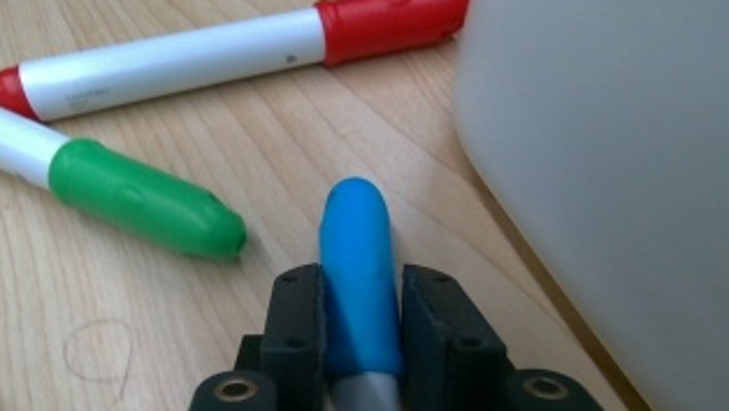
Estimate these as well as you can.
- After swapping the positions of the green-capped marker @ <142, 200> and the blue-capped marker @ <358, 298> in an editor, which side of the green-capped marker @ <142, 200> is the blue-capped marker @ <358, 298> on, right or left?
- left
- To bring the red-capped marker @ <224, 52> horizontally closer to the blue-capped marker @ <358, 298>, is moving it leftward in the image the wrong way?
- yes
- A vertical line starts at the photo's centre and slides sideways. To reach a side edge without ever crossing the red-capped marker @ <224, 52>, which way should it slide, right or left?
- right
